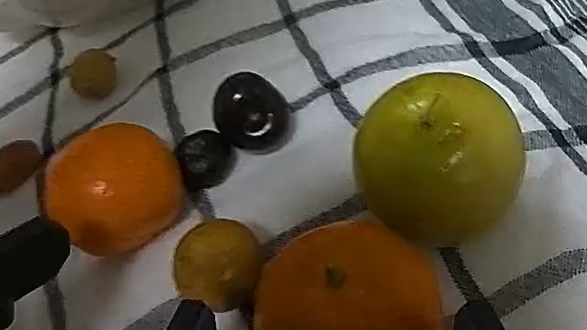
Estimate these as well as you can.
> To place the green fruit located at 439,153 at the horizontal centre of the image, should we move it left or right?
left
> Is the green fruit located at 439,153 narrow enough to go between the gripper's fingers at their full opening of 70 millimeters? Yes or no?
yes
